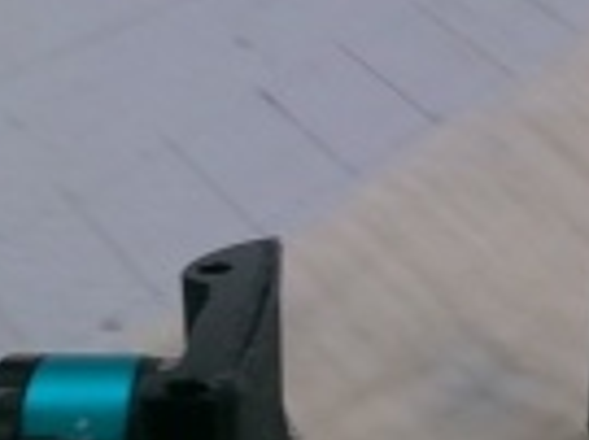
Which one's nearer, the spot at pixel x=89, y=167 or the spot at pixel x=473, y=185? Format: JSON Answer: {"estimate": "spot at pixel x=473, y=185"}
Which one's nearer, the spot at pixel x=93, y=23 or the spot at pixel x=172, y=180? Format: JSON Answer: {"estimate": "spot at pixel x=172, y=180"}
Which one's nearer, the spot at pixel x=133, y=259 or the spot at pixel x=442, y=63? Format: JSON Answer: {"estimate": "spot at pixel x=133, y=259"}
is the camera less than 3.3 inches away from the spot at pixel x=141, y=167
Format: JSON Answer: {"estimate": false}
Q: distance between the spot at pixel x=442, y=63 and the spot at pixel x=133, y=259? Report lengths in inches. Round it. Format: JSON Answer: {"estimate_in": 3}
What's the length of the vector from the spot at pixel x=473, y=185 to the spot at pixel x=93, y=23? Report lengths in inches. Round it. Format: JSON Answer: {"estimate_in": 3}
